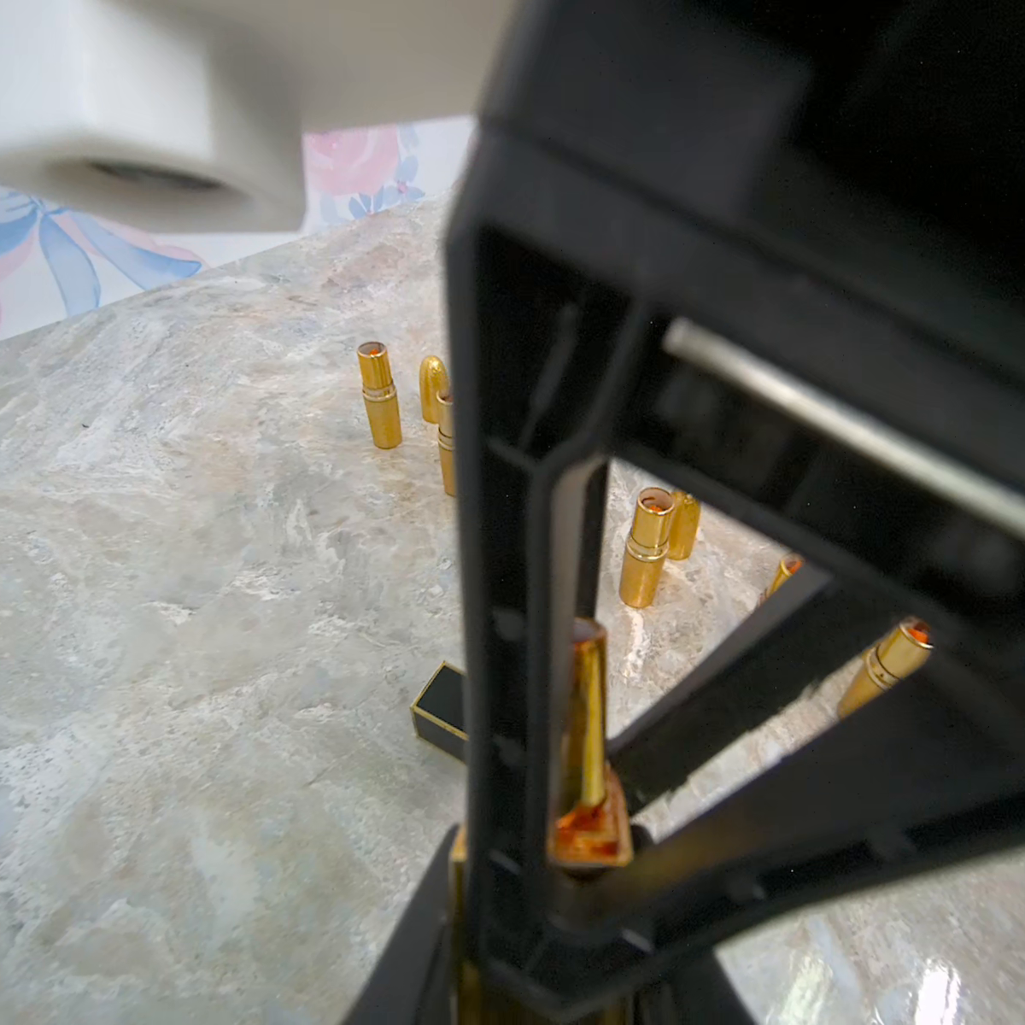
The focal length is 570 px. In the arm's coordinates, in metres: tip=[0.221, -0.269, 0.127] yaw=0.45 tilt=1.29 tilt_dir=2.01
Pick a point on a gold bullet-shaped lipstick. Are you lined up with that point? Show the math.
Gold bullet-shaped lipstick: at (382, 403)
Spot straight below the gripper: (543, 1003)
Offset right in the image ≈ -0.097 m
Offset up in the image ≈ 0.261 m
Image right, in the arm's axes = (cos(yaw), sin(yaw)) = (cos(0.45), sin(0.45)) = (0.900, 0.435)
Image up, in the arm's axes = (-sin(yaw), cos(yaw)) = (-0.435, 0.900)
Move = offset right * image right + offset up * image up = -0.097 * (0.900, 0.435) + 0.261 * (-0.435, 0.900) = (-0.201, 0.193) m
Goal = tip + move = (0.221, -0.269) + (-0.201, 0.193) = (0.020, -0.076) m
Length of the move = sqrt((-0.201)^2 + 0.193^2) = 0.279 m
Lined up (within 0.02 m)? 0.279 >= 0.02, so no
